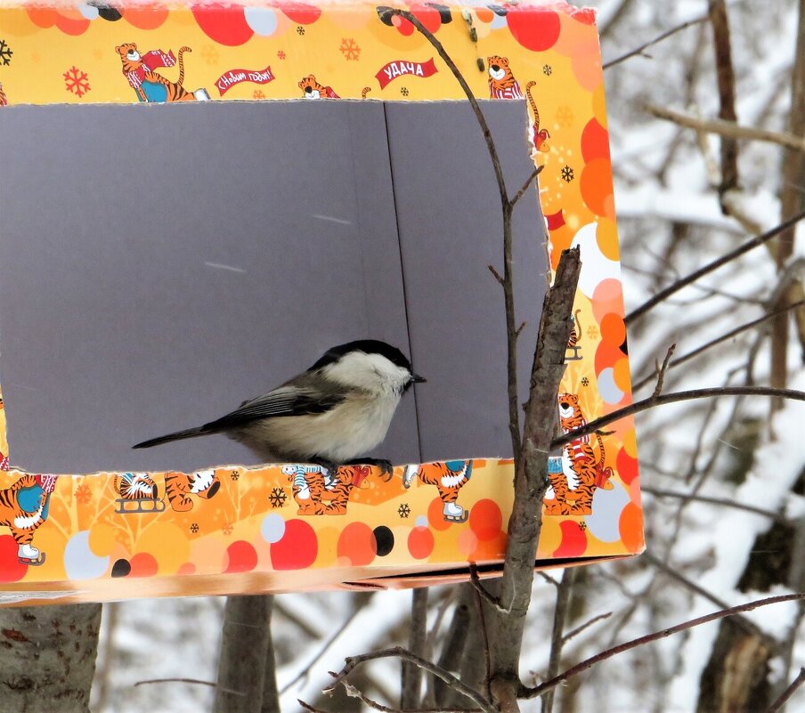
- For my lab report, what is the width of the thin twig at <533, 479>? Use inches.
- 0.4 inches
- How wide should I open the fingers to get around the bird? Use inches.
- 1.7 inches
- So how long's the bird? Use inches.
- 4.9 inches
